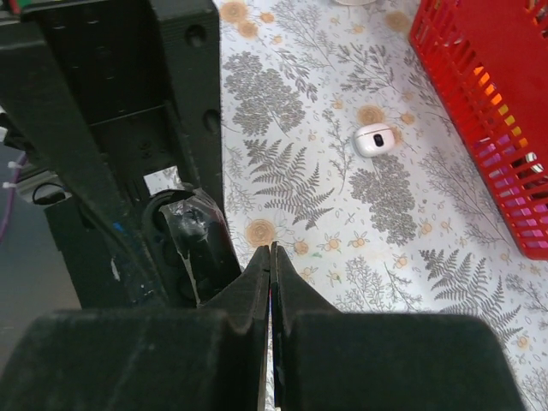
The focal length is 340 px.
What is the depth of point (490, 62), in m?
0.381
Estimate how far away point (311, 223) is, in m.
0.456
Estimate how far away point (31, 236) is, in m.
0.446
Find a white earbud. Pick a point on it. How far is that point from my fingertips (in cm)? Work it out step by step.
Where the fingertips would meet: at (271, 252), depth ≈ 14.9 cm
White earbud: at (373, 140), depth ≈ 46.2 cm
Forward = object depth - fingertip depth = 46.2 - 14.9 = 31.3 cm
Right of the fingertips ≈ 13.8 cm
Down from the fingertips ≈ -11.3 cm
Straight-line distance = sqrt(forward^2 + right^2 + down^2) = sqrt(31.3^2 + 13.8^2 + (-11.3)^2) = 36.0 cm
